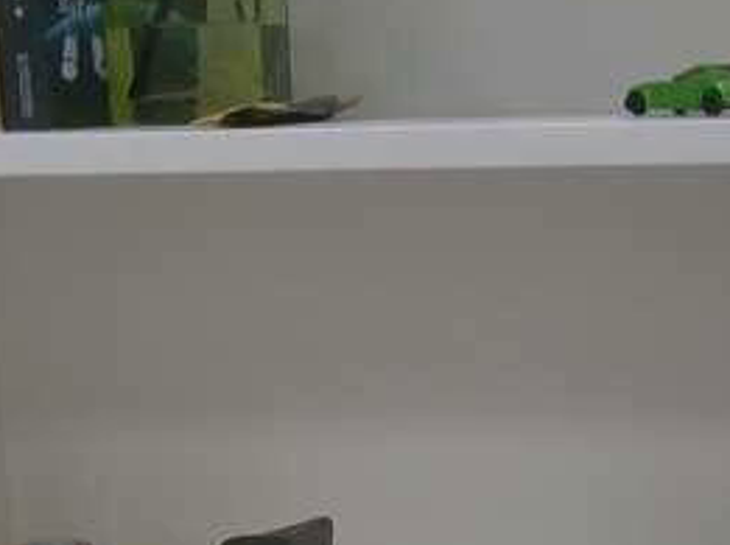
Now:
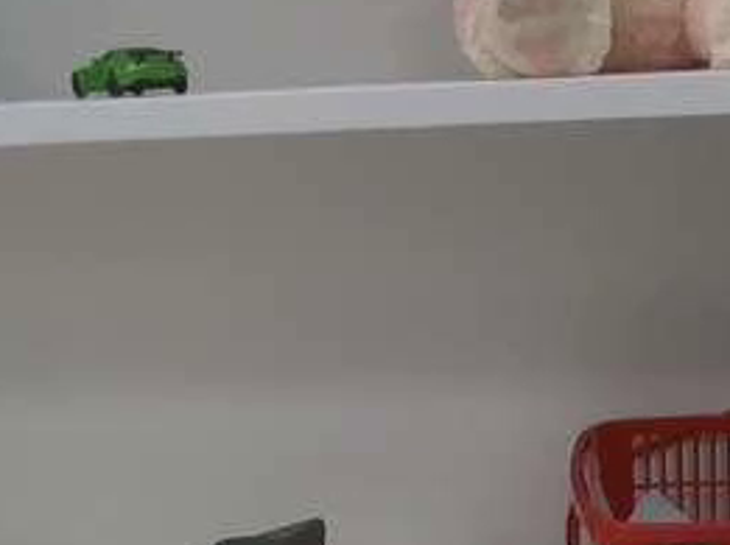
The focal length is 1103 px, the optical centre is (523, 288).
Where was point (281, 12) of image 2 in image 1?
out of view
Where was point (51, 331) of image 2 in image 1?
[479, 358]
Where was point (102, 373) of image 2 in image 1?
[528, 403]
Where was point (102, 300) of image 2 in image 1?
[537, 327]
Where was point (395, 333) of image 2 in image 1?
out of view
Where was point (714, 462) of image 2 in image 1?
out of view
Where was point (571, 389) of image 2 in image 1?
out of view
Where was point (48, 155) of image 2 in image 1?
[496, 174]
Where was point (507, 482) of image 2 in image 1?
out of view
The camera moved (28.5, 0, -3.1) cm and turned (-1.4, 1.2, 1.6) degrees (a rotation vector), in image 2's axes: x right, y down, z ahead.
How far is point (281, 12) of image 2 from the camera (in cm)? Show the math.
Match in image 1: out of view, so can't triangulate
Estimated depth ≈ 71.1 cm
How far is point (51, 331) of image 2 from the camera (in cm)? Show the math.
Match in image 1: (479, 358)
Lens distortion: small
Corrected for the turn = (479, 358) rotated by (1.4, -1.2, -1.6) degrees = (458, 333)
Shift in x = 458 - 51 = 407 px
Pixels from centre = 458 - 523 = -65 px
Depth = (focal length × move right - pixels from centre × move ahead) / shift = (1103 × 28.5 - (-65) × (-3.1)) / 407 = (31435.5 - 201.5) / 407 = 31234 / 407 = 76.7 cm
